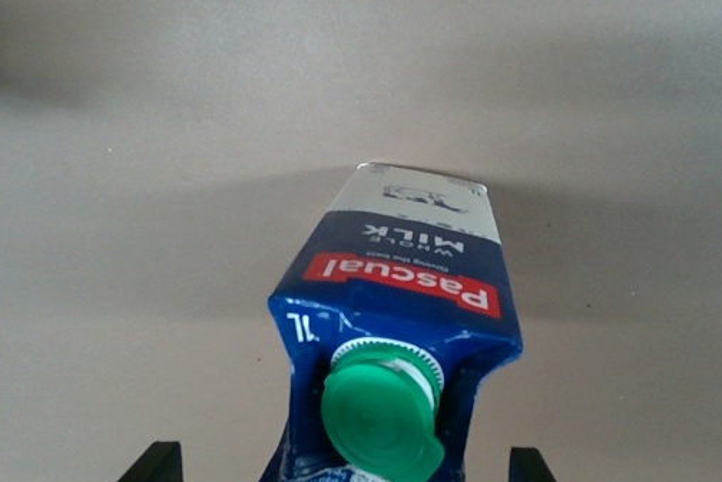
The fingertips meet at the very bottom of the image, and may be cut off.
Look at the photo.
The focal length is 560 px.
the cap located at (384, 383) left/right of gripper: right
